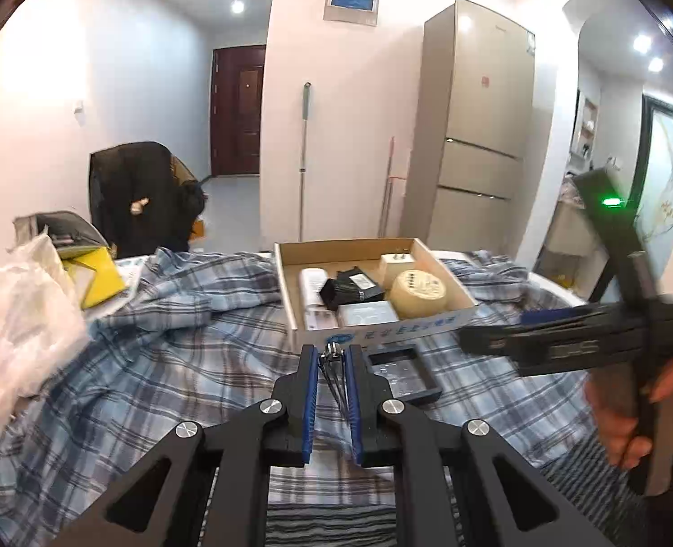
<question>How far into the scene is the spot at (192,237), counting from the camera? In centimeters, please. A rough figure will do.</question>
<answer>205</answer>
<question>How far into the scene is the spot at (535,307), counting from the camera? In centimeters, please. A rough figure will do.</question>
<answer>37</answer>
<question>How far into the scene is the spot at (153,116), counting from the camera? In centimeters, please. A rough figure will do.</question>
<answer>194</answer>
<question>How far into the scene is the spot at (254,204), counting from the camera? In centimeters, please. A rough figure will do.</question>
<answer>287</answer>
